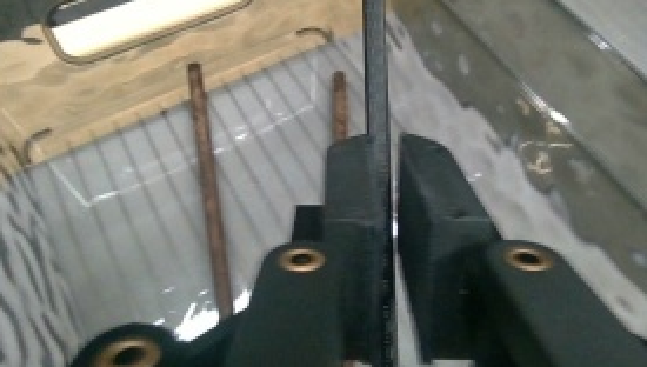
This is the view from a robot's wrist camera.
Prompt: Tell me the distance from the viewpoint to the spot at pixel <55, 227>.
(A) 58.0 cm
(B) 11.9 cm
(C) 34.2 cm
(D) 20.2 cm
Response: (D)

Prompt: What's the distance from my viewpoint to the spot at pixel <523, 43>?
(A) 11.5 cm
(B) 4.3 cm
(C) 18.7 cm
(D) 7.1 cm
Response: (C)

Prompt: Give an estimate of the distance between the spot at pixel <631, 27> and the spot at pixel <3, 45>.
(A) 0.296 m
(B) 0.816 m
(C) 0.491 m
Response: (A)

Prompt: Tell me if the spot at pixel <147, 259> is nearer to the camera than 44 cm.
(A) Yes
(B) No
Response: (A)

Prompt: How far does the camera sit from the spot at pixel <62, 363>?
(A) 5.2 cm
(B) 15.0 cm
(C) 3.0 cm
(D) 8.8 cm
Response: (B)

